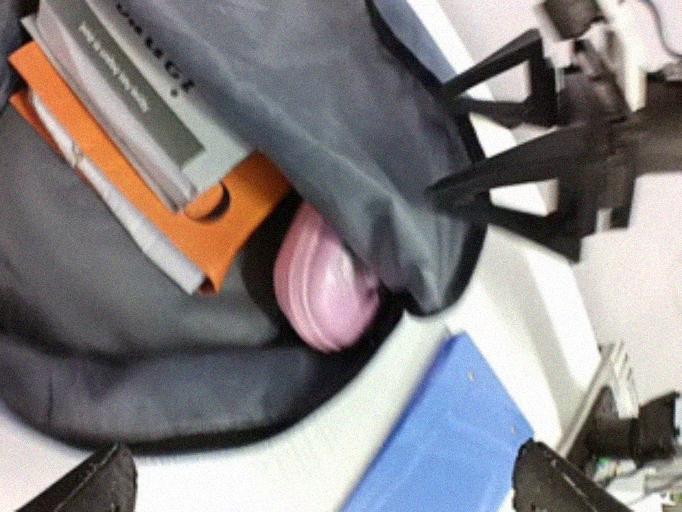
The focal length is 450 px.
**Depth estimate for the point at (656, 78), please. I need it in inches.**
Depth: 7.1 inches.

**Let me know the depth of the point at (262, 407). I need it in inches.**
About 9.2 inches from the camera.

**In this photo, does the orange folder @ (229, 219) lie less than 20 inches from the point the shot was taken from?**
Yep

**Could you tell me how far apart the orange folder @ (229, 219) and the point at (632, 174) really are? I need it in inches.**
approx 8.4 inches

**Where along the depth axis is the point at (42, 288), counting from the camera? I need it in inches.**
Looks like 7.8 inches.

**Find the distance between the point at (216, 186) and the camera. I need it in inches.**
Roughly 9.9 inches from the viewpoint.

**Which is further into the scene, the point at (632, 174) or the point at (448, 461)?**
Probably the point at (448, 461).

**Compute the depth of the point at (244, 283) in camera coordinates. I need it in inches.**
Approximately 10.8 inches.

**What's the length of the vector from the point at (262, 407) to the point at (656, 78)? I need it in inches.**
Best guess: 10.8 inches.

